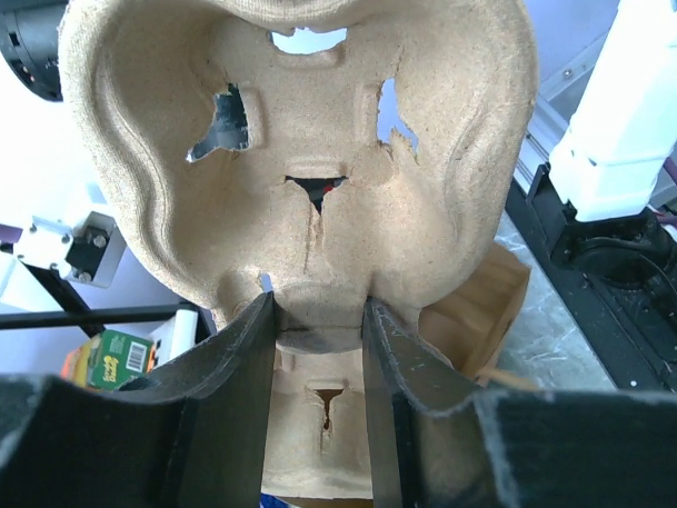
Give the depth of the surface at (242,63) relative to the camera. Give it in mm. Just the number.
Answer: 119
Under 200 mm from the camera, the surface at (162,108)? Reply YES or NO.
Answer: YES
the surface at (372,155) or the surface at (96,143) nearer to camera
Answer: surface at (96,143)
How far does the surface at (258,422) lie from the point of view of this shot? Give it in mm. Just the number.
Answer: 110
quick q: the surface at (509,235) farther from cam than the surface at (340,480)? Reply YES or NO.
Answer: YES
How far from the surface at (372,155) is the surface at (242,63)? Give it in mm. Just the number.
Answer: 47
